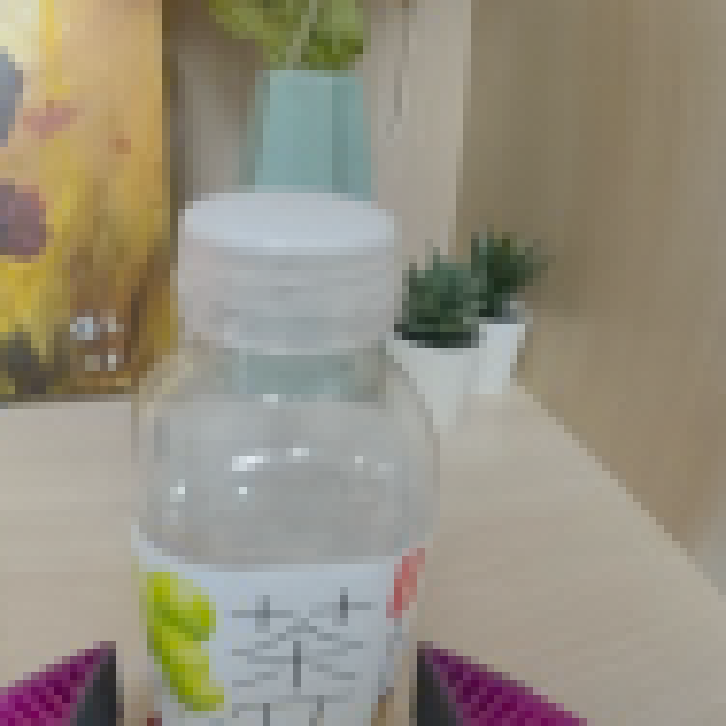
The image puts point (297,111) at a depth of 33 cm.
Measured in 3D, the distance from point (173,652) to point (536,606) is 21 cm.
Compared with point (536,606), point (482,42) is farther from the lens by 19 cm.
